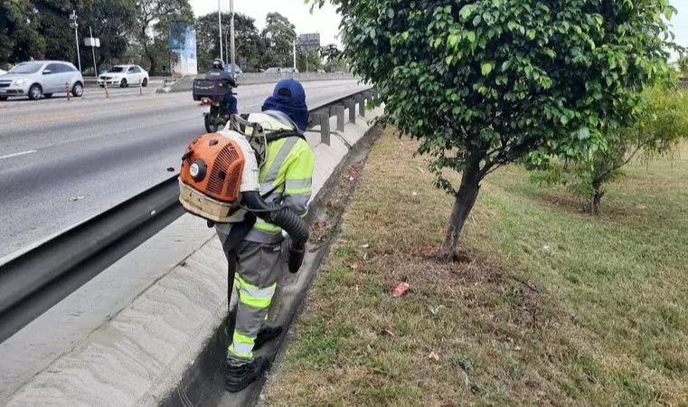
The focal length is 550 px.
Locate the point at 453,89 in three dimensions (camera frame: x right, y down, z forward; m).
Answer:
(0.76, -0.79, 3.82)

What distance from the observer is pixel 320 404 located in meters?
2.78

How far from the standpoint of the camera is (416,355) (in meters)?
3.25

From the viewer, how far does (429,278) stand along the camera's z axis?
4.36 meters

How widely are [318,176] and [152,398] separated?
4917 mm

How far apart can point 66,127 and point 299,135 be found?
467 inches

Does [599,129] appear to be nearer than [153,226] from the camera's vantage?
No

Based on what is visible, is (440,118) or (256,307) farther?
(440,118)

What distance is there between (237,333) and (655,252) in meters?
5.32

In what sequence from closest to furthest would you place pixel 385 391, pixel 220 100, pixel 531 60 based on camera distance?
pixel 385 391 < pixel 531 60 < pixel 220 100

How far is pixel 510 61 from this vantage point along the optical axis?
3.50 metres

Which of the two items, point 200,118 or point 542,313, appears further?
point 200,118

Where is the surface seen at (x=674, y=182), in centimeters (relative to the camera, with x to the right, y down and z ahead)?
(744, -48, 1241)

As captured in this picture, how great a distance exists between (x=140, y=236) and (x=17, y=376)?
2.80 ft

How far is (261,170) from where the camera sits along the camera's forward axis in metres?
3.07

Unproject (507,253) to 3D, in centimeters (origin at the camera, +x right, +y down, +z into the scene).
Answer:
(162, 50, 545)

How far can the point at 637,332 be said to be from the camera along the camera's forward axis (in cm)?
399

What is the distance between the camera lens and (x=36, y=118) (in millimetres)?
14625

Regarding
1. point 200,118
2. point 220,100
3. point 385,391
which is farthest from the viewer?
point 200,118

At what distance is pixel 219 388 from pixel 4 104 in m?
20.7

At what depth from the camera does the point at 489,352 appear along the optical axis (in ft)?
11.0

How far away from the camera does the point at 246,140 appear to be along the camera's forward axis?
9.48ft

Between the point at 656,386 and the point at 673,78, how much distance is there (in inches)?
84.1
